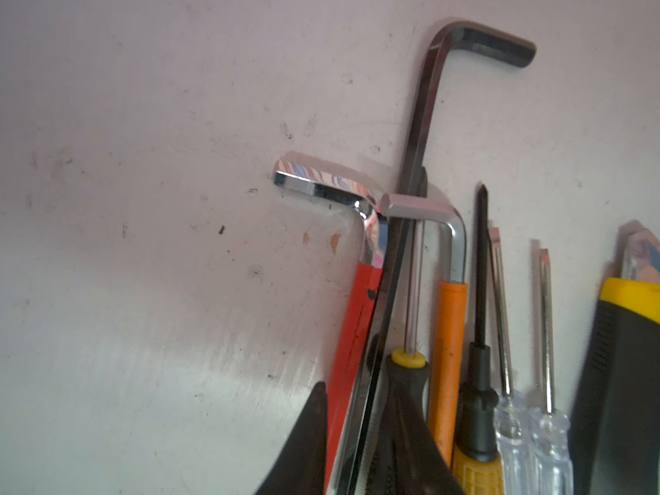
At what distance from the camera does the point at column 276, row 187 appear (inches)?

4.7 inches.

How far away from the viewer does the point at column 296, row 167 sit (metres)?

0.115 metres.

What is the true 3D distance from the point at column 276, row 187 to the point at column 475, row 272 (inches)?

3.7 inches.

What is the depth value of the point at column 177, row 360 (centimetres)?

12.4 centimetres.

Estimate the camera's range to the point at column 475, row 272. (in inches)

4.7 inches.

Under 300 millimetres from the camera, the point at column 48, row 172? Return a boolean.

True

